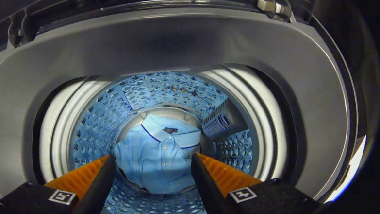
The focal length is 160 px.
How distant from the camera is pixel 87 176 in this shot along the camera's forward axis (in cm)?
9.6

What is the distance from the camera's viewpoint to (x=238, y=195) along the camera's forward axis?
0.076 meters

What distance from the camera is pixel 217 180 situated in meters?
0.110

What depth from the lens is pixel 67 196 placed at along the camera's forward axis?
0.178ft

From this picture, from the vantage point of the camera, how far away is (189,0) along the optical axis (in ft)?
0.308

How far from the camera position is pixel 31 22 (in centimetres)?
5.9

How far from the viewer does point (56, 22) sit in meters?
0.073

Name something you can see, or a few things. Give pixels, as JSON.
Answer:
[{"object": "light blue polo shirt", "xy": [155, 154]}, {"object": "perforated steel drum", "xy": [111, 109]}, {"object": "grey plastic collar", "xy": [0, 109]}, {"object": "lint filter box", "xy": [223, 123]}, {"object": "white hinge stop", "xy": [268, 5]}, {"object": "top-loading washing machine", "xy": [150, 44]}]
